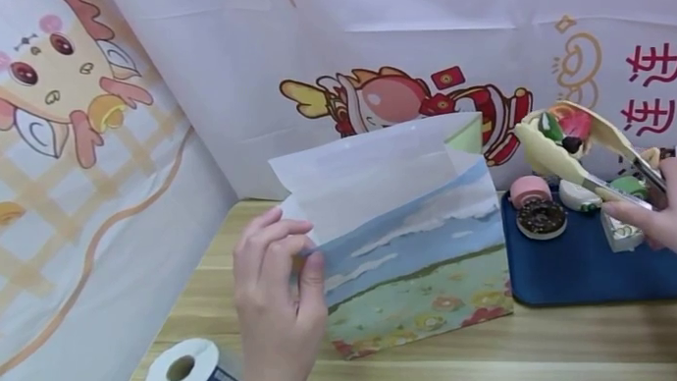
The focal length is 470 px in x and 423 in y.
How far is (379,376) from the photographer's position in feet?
1.80

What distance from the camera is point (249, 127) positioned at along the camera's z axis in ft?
2.53

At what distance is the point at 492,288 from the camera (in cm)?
51.0

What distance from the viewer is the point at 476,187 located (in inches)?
15.53

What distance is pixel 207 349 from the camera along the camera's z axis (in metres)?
0.55

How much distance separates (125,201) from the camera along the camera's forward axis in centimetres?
67.8

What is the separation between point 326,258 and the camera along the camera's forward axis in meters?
0.40

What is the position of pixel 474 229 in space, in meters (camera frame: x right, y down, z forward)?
(0.130, 0.043, 0.442)

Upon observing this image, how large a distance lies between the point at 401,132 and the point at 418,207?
10.7cm

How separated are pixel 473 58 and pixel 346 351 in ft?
1.35

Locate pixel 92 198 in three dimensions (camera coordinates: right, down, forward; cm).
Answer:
(-26.9, 0.8, 63.0)

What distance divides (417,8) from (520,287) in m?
0.39

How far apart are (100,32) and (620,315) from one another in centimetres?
73.2

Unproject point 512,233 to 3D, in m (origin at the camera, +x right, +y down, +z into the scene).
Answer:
(0.244, 0.069, 0.636)

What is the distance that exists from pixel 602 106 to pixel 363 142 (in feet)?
1.19

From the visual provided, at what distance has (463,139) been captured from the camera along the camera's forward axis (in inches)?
17.46

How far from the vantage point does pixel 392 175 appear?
0.49 meters

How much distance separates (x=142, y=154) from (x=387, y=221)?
1.340 feet
